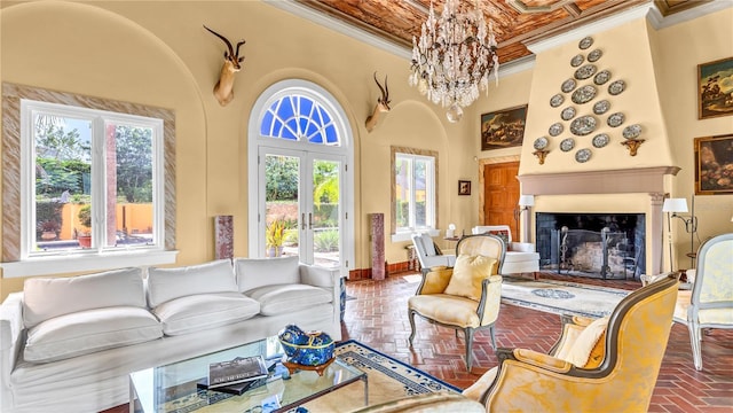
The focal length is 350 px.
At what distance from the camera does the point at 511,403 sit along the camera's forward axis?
1.47 meters

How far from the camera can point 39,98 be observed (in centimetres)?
337

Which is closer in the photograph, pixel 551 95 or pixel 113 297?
pixel 113 297

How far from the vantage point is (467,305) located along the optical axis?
9.59 ft

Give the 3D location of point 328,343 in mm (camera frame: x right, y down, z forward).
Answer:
(-225, 802, 2061)

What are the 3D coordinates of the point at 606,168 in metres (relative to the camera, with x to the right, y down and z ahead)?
(4.01, -0.64, 5.89)

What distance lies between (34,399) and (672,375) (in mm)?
4311

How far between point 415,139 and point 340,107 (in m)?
1.94

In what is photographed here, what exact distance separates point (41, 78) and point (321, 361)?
3.82 meters

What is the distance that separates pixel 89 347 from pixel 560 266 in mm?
7022

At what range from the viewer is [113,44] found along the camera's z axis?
3.78 meters

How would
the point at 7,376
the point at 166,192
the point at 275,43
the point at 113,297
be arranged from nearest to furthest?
the point at 7,376
the point at 113,297
the point at 166,192
the point at 275,43

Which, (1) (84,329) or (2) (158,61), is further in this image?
(2) (158,61)

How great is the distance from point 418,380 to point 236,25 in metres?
4.73

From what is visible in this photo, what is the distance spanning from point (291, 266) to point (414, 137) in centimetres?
434

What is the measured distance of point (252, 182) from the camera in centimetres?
491

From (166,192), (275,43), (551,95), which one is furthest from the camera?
(551,95)

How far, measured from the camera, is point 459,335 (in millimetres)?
3498

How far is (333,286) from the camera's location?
3.51 m

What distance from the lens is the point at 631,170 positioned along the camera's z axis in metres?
5.65

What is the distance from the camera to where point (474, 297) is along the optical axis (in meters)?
3.15

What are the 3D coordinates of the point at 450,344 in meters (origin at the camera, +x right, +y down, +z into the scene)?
(0.79, 1.30, 3.31)

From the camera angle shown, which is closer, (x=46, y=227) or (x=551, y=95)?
(x=46, y=227)
